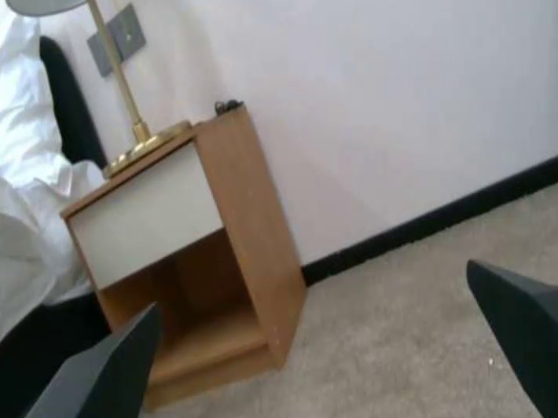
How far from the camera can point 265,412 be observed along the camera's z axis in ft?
2.41

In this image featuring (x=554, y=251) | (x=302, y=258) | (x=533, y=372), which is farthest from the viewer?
(x=302, y=258)

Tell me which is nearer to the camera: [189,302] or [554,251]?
[554,251]

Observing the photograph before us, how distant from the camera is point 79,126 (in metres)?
1.16

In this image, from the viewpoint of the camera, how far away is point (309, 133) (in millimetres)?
1025

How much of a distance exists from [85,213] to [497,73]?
0.96 meters

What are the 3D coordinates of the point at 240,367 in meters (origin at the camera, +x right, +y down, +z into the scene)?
(-0.085, 0.268, 0.864)

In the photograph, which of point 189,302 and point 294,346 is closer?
point 294,346

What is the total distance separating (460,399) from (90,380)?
1.858 ft

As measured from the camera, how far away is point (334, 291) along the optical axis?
1.00 metres

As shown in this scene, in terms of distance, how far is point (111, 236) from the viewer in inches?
33.88

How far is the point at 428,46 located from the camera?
0.90m

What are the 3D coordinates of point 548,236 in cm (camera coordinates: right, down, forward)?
(53.1, 4.1, 74.1)

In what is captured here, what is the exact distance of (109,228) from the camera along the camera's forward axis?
85.7 cm

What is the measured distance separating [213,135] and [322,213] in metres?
0.37

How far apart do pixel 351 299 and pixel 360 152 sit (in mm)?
285

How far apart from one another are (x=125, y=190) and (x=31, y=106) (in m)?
0.43

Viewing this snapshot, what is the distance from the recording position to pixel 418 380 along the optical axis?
607 mm

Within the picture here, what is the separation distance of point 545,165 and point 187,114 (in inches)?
36.10

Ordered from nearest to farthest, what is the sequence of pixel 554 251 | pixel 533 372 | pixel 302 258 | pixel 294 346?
pixel 533 372 < pixel 554 251 < pixel 294 346 < pixel 302 258

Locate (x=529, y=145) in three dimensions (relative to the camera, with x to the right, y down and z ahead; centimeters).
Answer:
(58.7, -11.1, 89.1)

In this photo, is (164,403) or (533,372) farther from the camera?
(164,403)

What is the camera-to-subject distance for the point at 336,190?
1.04 meters
